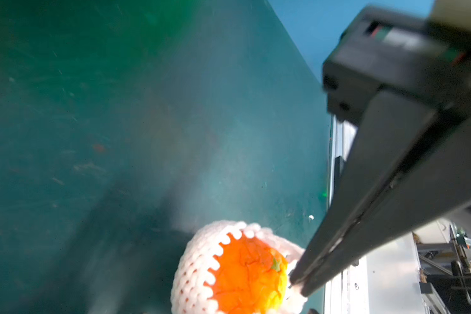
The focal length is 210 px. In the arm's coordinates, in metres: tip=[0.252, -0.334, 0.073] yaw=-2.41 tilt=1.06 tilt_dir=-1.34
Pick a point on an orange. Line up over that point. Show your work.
Orange: at (249, 285)
Where the gripper would land: (204, 305)
Offset right in the image ≈ 0.023 m
Offset up in the image ≈ 0.009 m
Image right, in the arm's axes = (cos(yaw), sin(yaw)) = (cos(-2.41), sin(-2.41)) = (-0.744, -0.668)
Image up, in the arm's axes = (-sin(yaw), cos(yaw)) = (0.668, -0.744)
Move = offset right × image right + offset up × image up = 0.023 × (-0.744, -0.668) + 0.009 × (0.668, -0.744) = (-0.011, -0.022) m
Target = tip + move = (0.252, -0.334) + (-0.011, -0.022) = (0.241, -0.356) m
Distance to move = √((-0.011)² + (-0.022)²) = 0.025 m
Lined up already (within 0.02 m)? 0.025 ≥ 0.02, so no
